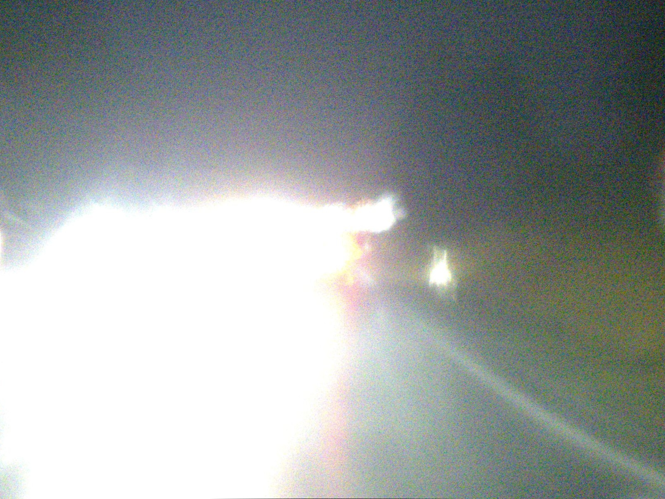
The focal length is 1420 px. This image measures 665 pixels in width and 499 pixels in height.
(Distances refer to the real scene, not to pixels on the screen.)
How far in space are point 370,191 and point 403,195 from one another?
5.81 ft

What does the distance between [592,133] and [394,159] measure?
63164mm

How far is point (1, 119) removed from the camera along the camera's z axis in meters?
35.8

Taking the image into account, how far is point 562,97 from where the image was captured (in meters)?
13.9

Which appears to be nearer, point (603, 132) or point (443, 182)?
point (603, 132)

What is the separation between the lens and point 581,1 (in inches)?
538

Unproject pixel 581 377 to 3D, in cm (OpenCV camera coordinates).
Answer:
(265, 135, 1518)

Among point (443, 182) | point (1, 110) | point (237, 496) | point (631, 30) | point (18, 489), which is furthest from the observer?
point (443, 182)

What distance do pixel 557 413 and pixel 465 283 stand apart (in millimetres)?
18024

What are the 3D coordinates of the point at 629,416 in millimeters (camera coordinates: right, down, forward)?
(2560, 1421, 12266)

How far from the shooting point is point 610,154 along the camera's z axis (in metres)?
13.8

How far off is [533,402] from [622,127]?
9.47 feet

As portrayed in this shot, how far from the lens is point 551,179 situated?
13.9 metres

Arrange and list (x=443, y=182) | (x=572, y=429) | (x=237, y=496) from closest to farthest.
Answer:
1. (x=237, y=496)
2. (x=572, y=429)
3. (x=443, y=182)

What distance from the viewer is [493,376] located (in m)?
15.4

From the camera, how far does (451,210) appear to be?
7697 cm

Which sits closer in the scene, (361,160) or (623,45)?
(623,45)

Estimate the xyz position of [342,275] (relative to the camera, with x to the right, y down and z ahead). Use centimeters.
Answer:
(22, 57, 3172)

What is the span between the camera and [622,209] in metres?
13.8

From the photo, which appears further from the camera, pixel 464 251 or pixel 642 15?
pixel 464 251

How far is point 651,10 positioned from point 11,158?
24.7 m

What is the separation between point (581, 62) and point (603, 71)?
10.0 inches

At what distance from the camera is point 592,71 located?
45.3ft
